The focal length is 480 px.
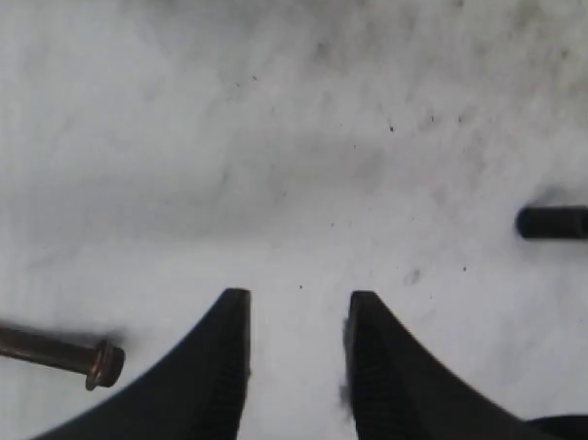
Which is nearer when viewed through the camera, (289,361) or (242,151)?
(242,151)

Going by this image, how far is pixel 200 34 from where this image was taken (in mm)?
171

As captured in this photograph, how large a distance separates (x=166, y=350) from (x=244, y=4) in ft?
0.49

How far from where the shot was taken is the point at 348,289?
24.7 centimetres

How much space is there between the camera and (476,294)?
0.29m

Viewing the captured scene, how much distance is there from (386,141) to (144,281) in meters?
0.12

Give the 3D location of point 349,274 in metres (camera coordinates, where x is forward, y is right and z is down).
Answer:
(0.243, 0.028, 0.027)

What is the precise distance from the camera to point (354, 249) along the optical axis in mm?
238

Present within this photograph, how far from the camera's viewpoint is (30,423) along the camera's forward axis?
207 mm

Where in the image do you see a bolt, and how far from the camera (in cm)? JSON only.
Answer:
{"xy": [52, 351], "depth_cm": 18.9}

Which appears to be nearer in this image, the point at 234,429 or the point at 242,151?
the point at 234,429

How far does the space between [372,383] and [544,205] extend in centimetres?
22.9

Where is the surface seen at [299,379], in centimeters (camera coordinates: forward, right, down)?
(25.8, 0.3, 8.3)

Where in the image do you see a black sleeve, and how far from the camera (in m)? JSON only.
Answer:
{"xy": [554, 222], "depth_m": 0.262}

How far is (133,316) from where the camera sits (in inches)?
8.10

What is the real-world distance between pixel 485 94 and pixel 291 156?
0.338 ft

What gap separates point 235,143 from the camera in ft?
0.63

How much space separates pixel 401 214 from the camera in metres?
0.24

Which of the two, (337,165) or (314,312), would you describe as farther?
(314,312)
